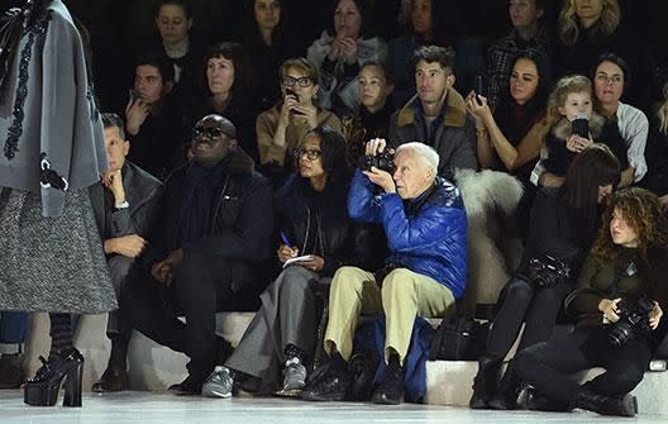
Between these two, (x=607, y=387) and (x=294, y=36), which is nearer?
(x=607, y=387)

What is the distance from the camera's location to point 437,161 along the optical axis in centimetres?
1373

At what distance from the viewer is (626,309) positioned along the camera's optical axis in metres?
12.1

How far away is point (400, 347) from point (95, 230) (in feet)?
6.79

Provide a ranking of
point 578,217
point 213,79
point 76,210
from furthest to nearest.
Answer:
1. point 213,79
2. point 578,217
3. point 76,210

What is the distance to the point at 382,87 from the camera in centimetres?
1604

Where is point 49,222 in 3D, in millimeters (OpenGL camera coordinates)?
(-882, -31, -10975)

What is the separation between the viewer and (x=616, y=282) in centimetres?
1249

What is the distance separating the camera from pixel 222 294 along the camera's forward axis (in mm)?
14200

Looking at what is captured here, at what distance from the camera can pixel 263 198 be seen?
1439 centimetres

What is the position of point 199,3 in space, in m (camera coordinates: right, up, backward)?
(-0.70, 1.09, -18.38)

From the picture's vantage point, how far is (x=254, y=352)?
44.7 ft

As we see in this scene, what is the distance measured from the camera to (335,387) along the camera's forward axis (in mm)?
13152

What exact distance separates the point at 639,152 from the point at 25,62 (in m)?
4.16

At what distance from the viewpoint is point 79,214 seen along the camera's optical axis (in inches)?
435

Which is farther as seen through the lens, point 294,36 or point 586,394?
point 294,36

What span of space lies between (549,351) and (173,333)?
7.42 feet

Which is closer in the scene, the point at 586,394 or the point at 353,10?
the point at 586,394

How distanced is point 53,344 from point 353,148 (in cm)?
463

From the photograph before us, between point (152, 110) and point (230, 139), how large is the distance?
8.39ft

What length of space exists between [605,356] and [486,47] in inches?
176

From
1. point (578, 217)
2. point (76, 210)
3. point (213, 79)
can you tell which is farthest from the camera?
point (213, 79)

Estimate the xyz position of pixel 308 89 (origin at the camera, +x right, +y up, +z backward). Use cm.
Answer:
(-12, 56, -1623)
